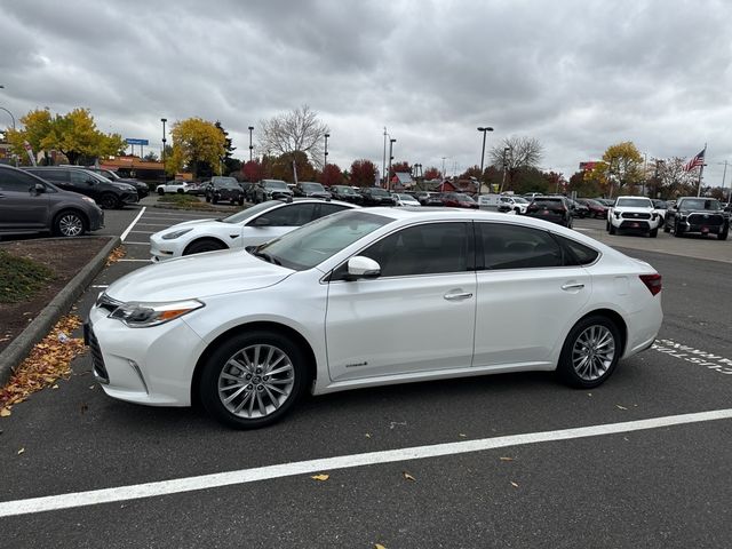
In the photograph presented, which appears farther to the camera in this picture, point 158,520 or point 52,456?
point 52,456

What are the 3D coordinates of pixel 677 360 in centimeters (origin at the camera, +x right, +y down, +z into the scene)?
(322, 89, 568)

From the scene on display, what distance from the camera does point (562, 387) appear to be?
480cm

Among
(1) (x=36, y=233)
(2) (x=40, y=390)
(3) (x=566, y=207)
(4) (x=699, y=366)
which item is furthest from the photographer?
(3) (x=566, y=207)

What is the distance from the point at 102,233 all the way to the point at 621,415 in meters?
13.8

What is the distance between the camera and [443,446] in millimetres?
3625

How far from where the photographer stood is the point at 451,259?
14.2ft

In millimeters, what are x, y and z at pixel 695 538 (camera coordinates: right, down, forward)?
(1665, 1330, 2771)

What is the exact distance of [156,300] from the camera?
11.8 ft

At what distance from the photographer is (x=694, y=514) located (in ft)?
9.77

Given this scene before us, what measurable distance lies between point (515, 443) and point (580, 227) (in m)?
32.1

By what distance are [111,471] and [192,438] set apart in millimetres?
542

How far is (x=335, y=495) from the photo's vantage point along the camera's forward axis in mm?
3033

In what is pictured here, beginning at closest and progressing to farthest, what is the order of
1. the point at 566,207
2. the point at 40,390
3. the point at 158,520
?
1. the point at 158,520
2. the point at 40,390
3. the point at 566,207

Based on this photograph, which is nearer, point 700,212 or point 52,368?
point 52,368

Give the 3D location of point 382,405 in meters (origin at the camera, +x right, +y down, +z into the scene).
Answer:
(0.13, 1.01, 4.23)

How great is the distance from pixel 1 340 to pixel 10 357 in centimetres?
76

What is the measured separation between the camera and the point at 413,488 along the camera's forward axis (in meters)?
3.13

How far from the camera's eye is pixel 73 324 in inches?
238

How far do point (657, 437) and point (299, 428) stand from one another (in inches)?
99.7

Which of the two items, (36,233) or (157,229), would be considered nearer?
(36,233)

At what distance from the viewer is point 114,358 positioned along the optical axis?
3537 mm

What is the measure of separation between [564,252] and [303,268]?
7.55 ft
